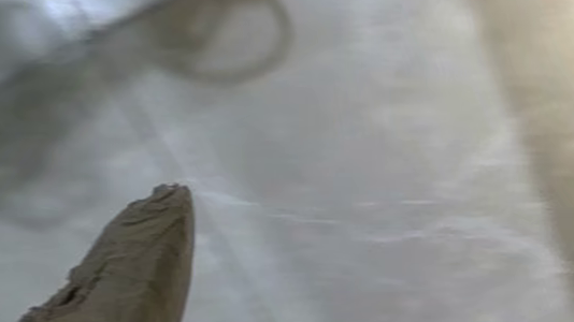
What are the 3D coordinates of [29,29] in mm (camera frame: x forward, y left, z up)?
(653, 227, 114)

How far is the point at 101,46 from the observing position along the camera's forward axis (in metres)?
0.657

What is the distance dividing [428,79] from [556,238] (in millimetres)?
225

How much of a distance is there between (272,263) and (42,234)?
0.764ft

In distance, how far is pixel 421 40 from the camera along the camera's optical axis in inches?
25.59

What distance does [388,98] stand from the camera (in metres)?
0.668

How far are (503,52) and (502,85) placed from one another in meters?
0.031

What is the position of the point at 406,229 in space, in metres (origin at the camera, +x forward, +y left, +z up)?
(0.715, -0.124, -0.071)

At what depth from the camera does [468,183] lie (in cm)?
69.6

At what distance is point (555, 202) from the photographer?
0.703 meters

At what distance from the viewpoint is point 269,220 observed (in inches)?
28.03

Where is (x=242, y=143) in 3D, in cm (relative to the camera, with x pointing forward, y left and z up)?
(68.4, 4.3, 1.6)

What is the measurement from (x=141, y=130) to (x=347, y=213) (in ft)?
0.711

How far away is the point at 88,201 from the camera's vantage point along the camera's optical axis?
705mm

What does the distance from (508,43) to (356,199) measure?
20.7 centimetres

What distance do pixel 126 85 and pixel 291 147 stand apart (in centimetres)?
16.3

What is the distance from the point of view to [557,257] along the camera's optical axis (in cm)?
72.5

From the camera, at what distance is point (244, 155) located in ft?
2.258
